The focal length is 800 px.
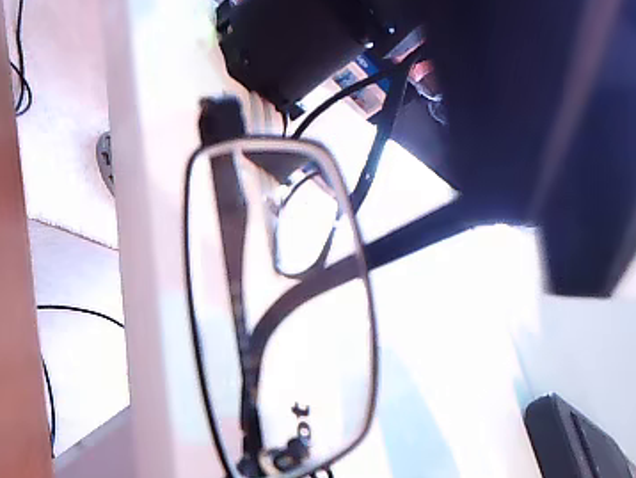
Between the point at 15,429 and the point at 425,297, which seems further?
the point at 425,297

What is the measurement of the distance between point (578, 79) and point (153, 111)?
0.267 meters

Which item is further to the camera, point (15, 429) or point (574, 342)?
point (574, 342)

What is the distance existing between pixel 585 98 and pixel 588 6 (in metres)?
0.011

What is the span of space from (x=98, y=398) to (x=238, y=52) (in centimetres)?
101.9

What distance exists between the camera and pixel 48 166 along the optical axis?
153.6cm

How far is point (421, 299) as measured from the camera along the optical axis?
0.498 meters

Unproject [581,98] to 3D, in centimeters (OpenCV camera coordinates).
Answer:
(3.3, -1.7, 10.8)

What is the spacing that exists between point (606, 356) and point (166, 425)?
45.9 centimetres

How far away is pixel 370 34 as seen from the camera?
41.5 cm

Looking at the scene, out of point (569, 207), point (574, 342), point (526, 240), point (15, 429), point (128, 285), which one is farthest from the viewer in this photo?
point (526, 240)

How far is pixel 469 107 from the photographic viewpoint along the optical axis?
0.369ft

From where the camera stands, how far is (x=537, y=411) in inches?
20.98

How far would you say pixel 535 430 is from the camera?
1.722 ft

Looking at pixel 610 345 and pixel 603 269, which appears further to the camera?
pixel 610 345

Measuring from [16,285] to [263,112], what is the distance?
0.210m

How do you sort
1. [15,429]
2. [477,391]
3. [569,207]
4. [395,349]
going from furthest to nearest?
1. [477,391]
2. [395,349]
3. [15,429]
4. [569,207]

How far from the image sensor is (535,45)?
11.0cm

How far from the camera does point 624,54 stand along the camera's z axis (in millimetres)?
130

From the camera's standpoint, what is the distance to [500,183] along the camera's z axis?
0.361ft

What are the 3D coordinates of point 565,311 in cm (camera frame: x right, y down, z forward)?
(19.0, 5.7, 64.3)

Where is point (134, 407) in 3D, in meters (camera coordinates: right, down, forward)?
(-0.064, 0.058, 0.271)

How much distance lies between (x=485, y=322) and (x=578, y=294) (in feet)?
1.471
